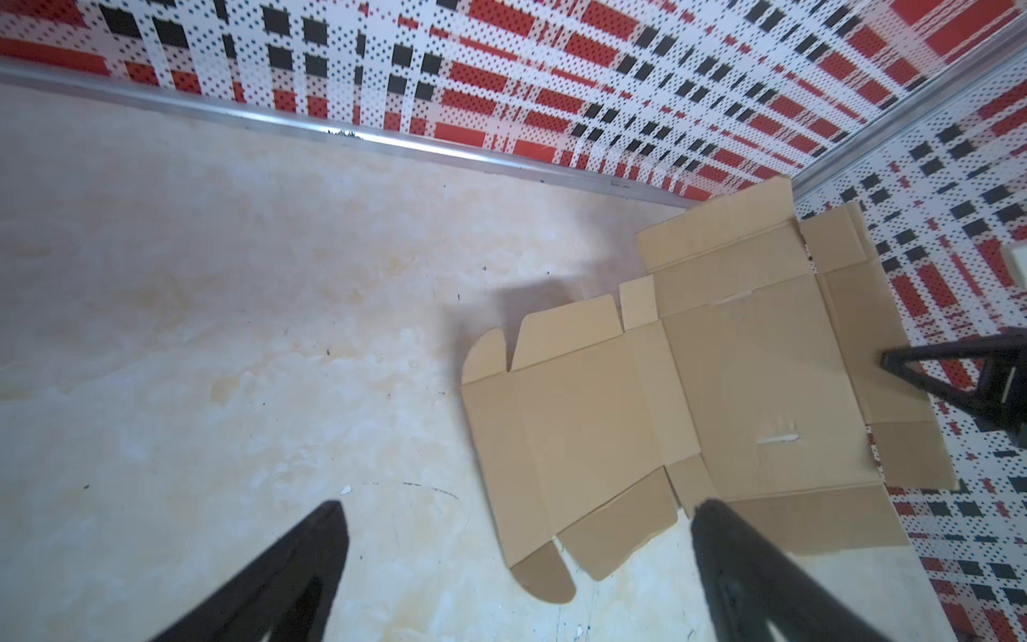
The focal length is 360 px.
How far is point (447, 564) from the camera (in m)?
0.28
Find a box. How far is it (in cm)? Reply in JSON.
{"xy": [725, 397], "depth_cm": 37.7}
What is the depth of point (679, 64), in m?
0.46
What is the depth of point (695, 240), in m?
0.38
